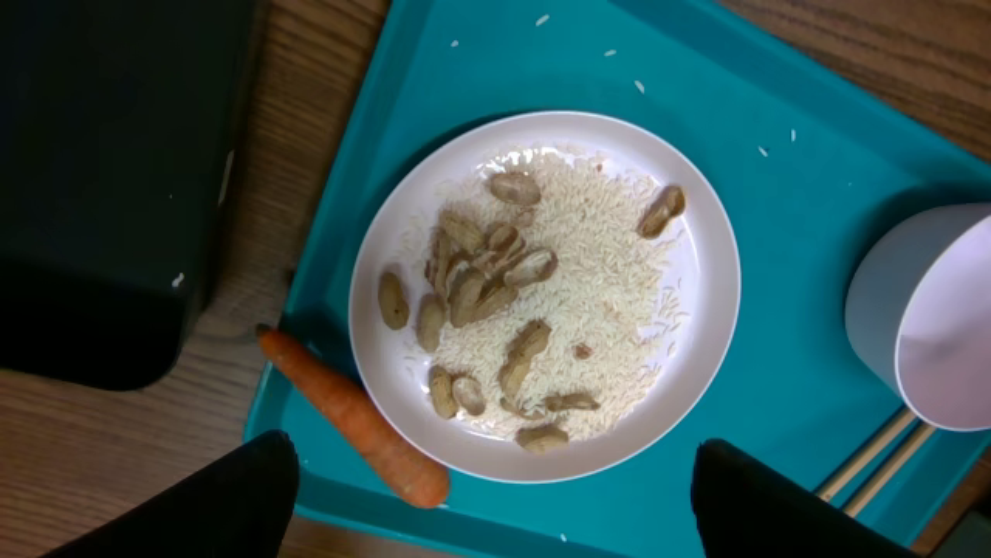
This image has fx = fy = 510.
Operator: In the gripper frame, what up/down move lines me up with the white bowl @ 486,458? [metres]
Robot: down: 0.127
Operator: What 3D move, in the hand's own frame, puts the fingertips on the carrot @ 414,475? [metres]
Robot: left: 0.040; down: 0.121; forward: 0.108
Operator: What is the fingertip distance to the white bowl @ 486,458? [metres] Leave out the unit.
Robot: 0.178
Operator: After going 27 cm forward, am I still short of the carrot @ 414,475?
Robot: nope
